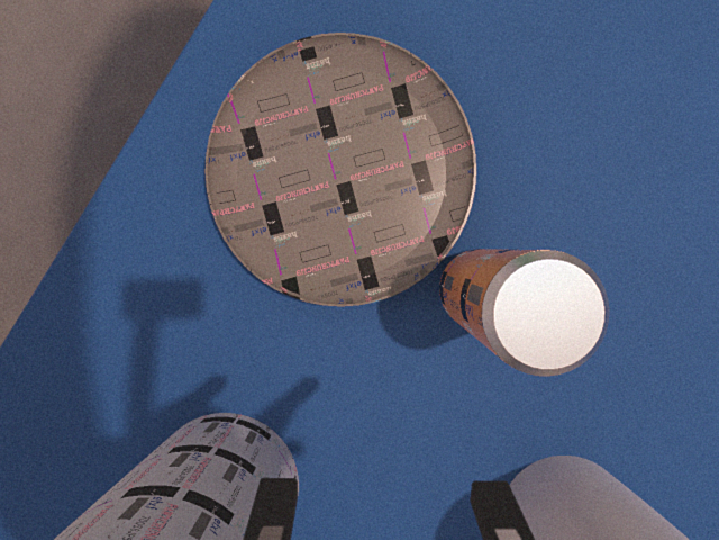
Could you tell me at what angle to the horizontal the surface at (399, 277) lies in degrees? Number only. 34
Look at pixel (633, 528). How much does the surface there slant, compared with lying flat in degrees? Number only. 89
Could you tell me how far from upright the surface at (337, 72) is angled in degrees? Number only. 88
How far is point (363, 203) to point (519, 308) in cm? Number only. 15
